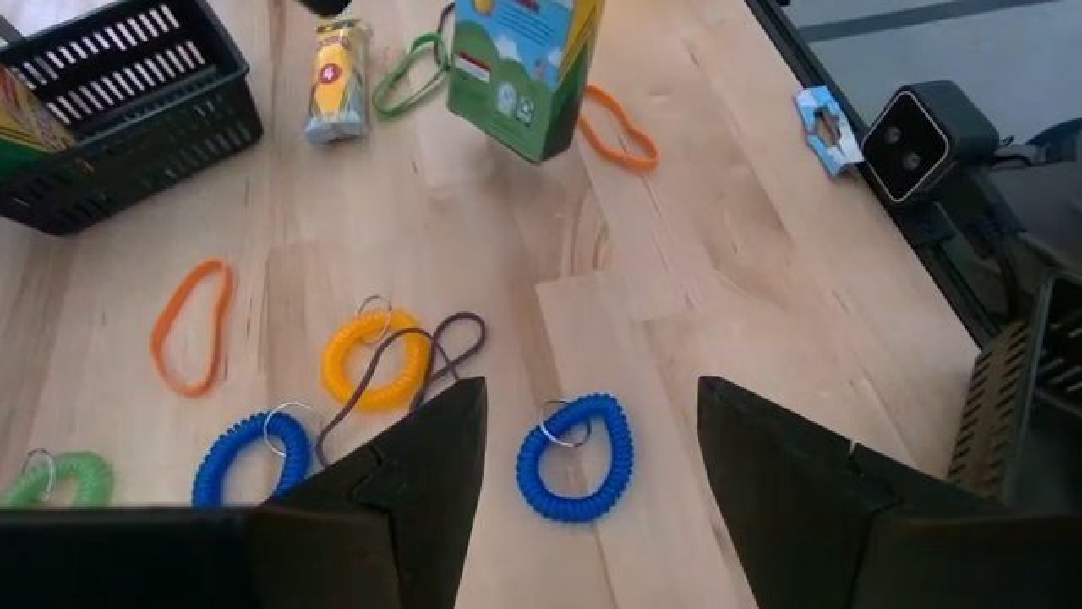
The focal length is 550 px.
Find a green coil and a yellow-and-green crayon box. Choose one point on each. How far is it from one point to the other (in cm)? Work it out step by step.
Green coil: pixel (85, 467), depth: about 24.7 cm
Yellow-and-green crayon box: pixel (524, 39), depth: about 25.7 cm
Difference across the image: about 28.2 cm
Depth difference = 25.7 - 24.7 = 1.0 cm
Total distance = sqrt(difference across the image^2 + depth difference^2) = sqrt(28.2^2 + 1.0^2) = 28.2 cm
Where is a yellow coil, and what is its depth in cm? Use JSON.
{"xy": [362, 330], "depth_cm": 27.2}
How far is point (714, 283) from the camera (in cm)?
27.8
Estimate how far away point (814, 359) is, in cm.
25.6
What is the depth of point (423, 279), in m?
0.287
